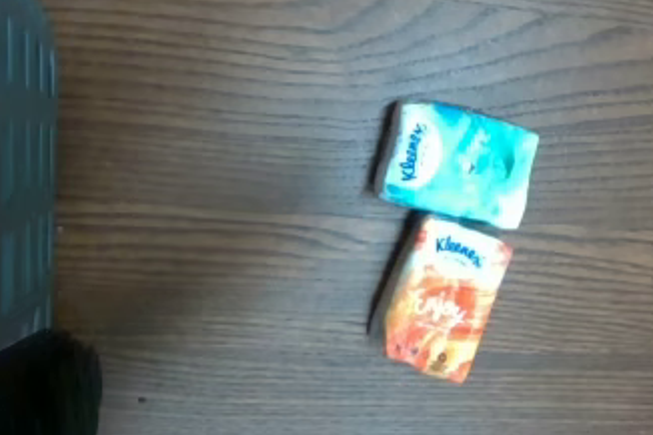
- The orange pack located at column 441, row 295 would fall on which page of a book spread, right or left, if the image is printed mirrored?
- left
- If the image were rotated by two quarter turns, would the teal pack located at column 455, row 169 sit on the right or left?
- left
